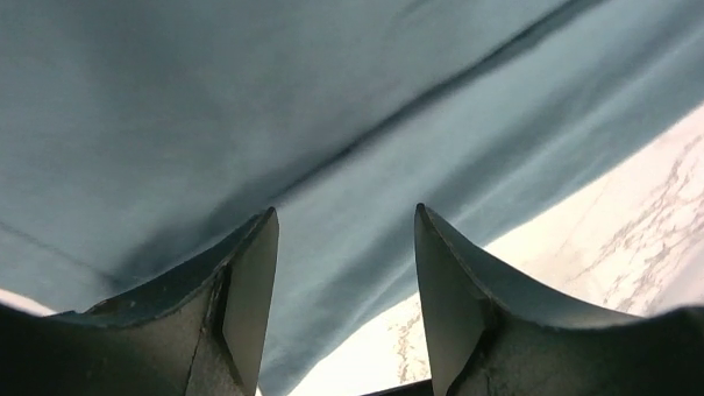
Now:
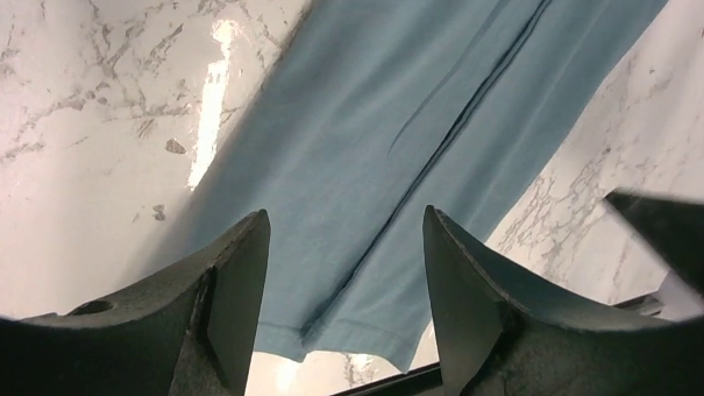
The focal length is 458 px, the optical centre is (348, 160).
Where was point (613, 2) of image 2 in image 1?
out of view
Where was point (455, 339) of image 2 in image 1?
on the gripper
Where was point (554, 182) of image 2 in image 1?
[689, 181]
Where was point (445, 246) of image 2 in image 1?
on the gripper
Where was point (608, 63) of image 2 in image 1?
out of view
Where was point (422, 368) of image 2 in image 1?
hidden
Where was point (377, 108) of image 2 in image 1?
[504, 79]
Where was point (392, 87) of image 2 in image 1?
[531, 51]
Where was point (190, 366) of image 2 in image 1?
on the gripper
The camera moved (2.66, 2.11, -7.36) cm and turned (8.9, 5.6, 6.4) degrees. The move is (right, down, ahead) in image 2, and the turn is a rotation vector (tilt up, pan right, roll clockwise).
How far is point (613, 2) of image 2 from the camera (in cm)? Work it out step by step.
In image 1: out of view, so can't triangulate
Depth ≈ 34.0 cm
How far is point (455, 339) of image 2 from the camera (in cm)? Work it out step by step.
In image 1: it moves with the camera, so can't triangulate
Depth ≈ 10.3 cm
